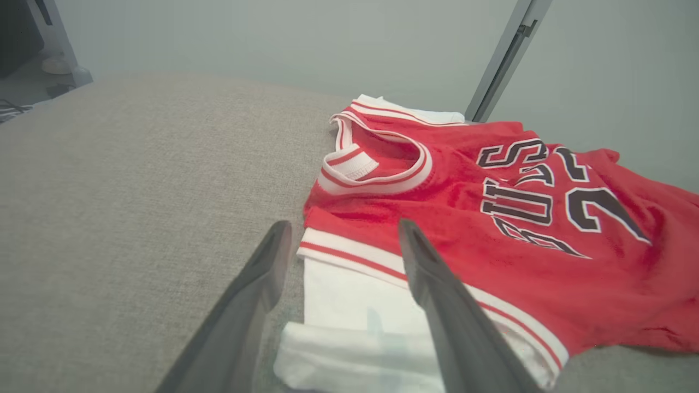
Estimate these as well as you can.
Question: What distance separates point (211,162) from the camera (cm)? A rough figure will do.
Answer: Maybe 21 cm.

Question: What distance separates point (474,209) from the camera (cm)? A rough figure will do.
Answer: Maybe 21 cm.

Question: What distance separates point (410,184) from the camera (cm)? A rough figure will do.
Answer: Maybe 19 cm.

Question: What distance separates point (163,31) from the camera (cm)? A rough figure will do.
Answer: Maybe 54 cm.

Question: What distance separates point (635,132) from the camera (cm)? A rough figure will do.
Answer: Maybe 67 cm.

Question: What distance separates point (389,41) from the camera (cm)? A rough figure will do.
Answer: Maybe 55 cm.

